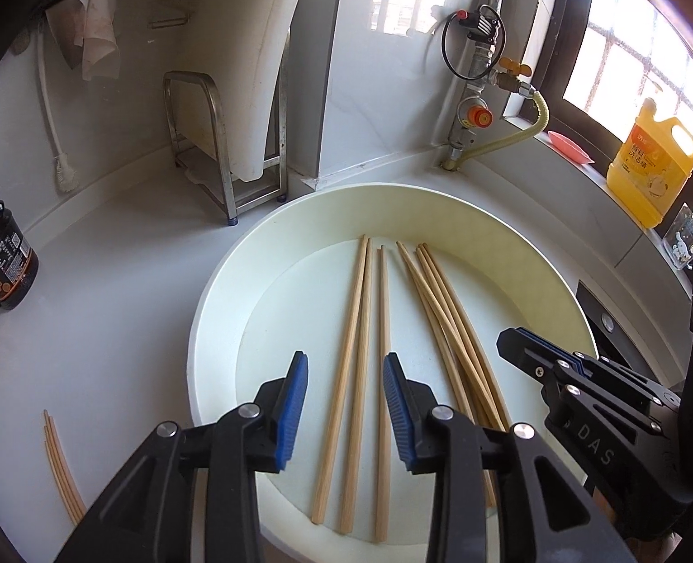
The picture puts the point at column 403, row 335 at a depth of 20.8 centimeters.
From the point at column 292, row 58 to the point at column 168, row 416 it is 34.0 centimeters.
The real-world distance between the point at column 336, row 195 and the point at column 282, row 400 is approximately 17.5 centimeters.
Between the point at column 133, row 278 and the point at column 403, row 335, the distance is 27.7 centimeters.
From the viewpoint of this photo, the point at column 495, row 179 is 42.3 centimeters away.
Between the point at column 282, row 400 and the point at column 133, row 278, the more distant from the lens is the point at column 133, row 278.
Relative to the camera, the point at column 168, row 416 sits at a depth of 16.3 centimeters.
The distance between the lens and the point at column 292, row 58 is 20.4 centimeters.
